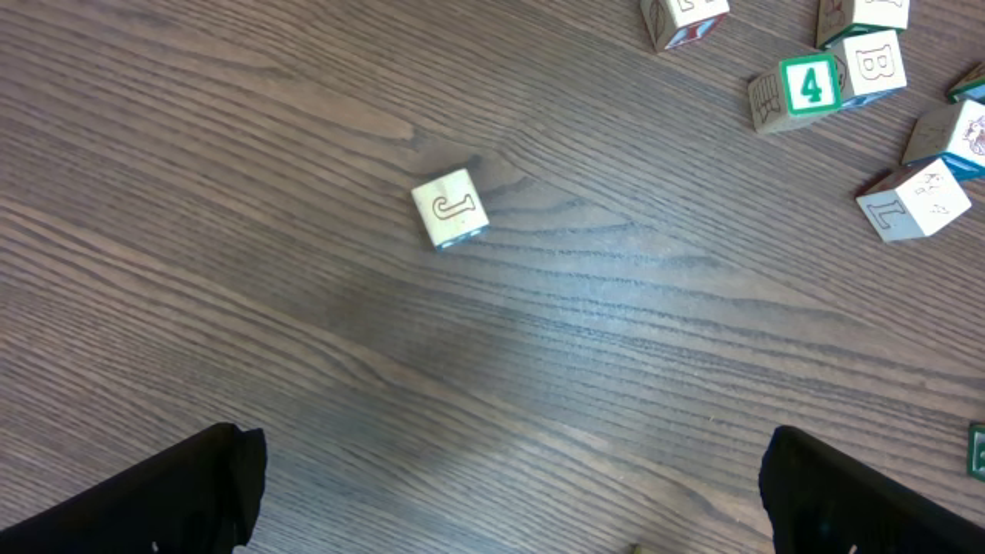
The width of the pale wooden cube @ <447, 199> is 2.9 centimeters.
